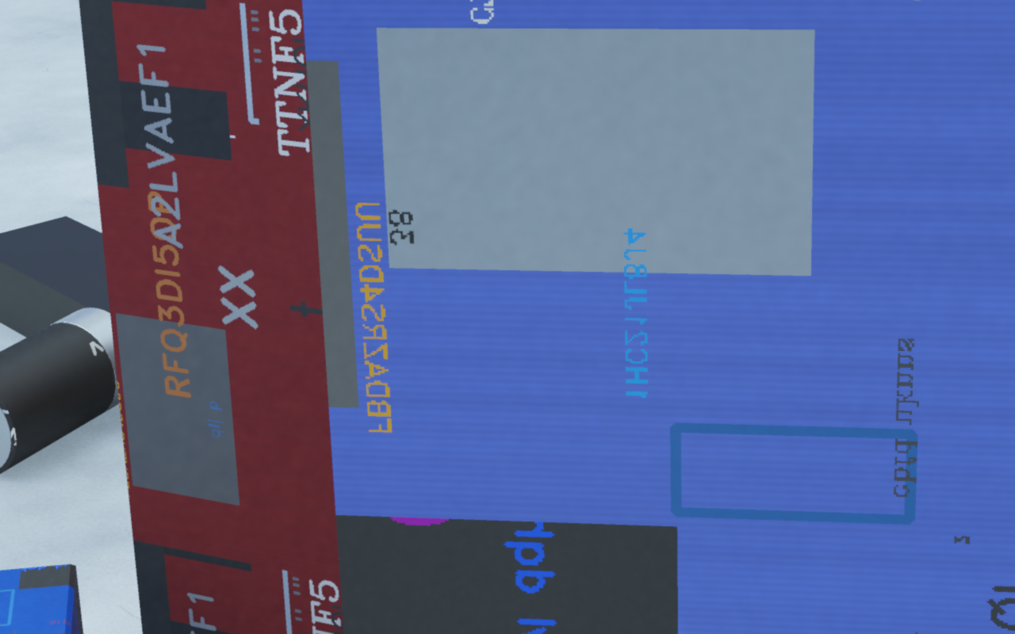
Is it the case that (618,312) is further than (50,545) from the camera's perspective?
No

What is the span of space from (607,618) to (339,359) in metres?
0.030

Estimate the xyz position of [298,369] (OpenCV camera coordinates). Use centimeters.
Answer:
(-3.3, 0.8, 37.7)

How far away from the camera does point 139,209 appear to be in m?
0.380

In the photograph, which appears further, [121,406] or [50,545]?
[50,545]

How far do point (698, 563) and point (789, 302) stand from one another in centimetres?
2.3

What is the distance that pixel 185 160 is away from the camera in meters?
0.372

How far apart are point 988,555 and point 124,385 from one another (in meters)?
0.231

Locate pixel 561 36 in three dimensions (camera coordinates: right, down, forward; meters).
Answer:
(0.004, -0.021, 0.176)

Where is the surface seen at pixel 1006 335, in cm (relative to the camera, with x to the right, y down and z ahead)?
(3.7, 0.1, 17.9)

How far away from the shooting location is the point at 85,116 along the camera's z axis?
0.860 meters

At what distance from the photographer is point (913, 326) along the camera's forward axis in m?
0.180

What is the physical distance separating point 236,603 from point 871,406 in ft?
0.762

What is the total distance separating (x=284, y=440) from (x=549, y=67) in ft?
0.701

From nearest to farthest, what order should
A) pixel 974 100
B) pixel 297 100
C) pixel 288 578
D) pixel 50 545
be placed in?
pixel 974 100, pixel 297 100, pixel 288 578, pixel 50 545

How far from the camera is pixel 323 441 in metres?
0.380

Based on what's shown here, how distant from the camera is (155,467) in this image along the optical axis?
0.397 m

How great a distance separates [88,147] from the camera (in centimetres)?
82.5

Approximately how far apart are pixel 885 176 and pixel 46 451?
44.0 cm

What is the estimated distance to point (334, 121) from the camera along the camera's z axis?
181mm

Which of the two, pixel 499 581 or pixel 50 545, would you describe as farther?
pixel 50 545

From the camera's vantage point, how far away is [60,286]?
64.2 cm

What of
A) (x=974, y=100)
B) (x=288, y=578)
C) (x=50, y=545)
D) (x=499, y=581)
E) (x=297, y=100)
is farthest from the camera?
(x=50, y=545)
